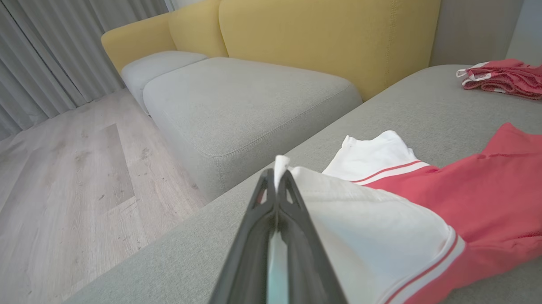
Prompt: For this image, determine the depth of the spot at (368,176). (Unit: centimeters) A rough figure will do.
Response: 28 centimeters

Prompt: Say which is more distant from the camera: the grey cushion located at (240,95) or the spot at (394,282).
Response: the grey cushion located at (240,95)

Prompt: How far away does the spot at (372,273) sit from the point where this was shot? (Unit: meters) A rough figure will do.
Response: 0.12 meters

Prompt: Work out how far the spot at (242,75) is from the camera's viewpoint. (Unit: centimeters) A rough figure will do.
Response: 87 centimeters

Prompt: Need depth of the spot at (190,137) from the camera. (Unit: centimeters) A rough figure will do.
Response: 61 centimeters

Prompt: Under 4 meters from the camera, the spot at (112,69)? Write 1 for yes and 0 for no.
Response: 1

